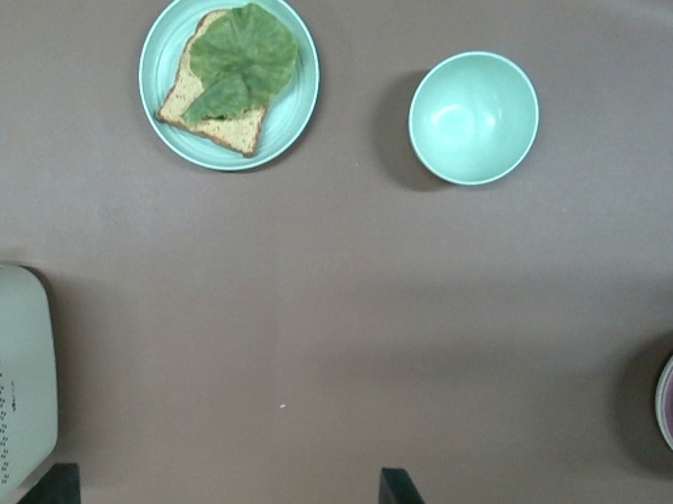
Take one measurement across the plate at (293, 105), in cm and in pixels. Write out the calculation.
Real size ≈ 19.8 cm
Edge pixels: (139, 77), (318, 77)
Size in the image = 318 − 139 = 179 px
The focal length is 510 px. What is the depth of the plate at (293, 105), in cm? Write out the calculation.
Depth = focal length × real size / size in the image = 510 × 19.8 / 179 = 56.4 cm
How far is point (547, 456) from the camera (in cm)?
63.1
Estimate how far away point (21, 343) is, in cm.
53.1
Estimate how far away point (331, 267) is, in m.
0.605
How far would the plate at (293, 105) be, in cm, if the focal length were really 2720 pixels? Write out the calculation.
Depth = focal length × real size / size in the image = 2720 × 19.8 / 179 = 300.9 cm
